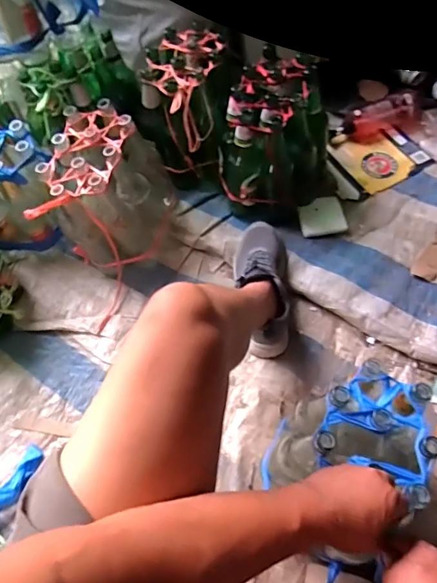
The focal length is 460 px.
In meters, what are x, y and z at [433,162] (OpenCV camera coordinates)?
(0.529, -0.316, 1.121)

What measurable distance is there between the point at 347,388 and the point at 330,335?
31.4cm

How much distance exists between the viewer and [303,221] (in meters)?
1.020

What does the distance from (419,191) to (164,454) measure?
915 millimetres

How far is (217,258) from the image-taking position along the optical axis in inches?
39.83

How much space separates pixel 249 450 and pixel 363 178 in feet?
2.207

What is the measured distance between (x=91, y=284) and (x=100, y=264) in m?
0.049

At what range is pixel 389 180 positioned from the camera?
42.16 inches

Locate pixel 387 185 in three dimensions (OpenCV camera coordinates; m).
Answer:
(0.397, -0.249, 1.070)

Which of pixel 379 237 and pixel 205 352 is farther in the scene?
pixel 379 237

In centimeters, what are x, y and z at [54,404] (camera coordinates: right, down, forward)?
(-31.4, 21.7, 87.4)

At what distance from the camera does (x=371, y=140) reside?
1.134 m

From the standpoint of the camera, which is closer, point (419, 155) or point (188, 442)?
point (188, 442)

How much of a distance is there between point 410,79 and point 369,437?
37.51 inches

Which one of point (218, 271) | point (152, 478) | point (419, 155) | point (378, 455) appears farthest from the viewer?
point (419, 155)

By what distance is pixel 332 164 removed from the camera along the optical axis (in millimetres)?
1084

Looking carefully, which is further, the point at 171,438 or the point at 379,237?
the point at 379,237

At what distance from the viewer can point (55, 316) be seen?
95.8 cm

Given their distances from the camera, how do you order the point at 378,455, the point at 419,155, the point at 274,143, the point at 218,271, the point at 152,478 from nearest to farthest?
the point at 152,478
the point at 378,455
the point at 274,143
the point at 218,271
the point at 419,155

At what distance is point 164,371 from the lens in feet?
1.325

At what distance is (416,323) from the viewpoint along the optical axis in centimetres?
90.8

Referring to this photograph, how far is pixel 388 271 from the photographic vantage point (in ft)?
3.134

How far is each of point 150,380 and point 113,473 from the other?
3.21 inches
